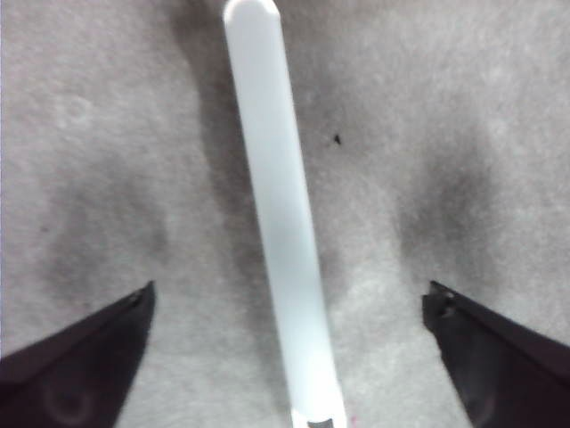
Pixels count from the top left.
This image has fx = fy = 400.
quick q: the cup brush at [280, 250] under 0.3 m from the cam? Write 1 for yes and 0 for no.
1
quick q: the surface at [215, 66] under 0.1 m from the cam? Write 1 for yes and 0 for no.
0
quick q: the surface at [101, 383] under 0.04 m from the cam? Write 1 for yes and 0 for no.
0
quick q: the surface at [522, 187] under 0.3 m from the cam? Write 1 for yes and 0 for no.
1
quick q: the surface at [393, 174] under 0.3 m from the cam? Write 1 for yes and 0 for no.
1
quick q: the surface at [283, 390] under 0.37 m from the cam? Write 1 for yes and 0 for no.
1
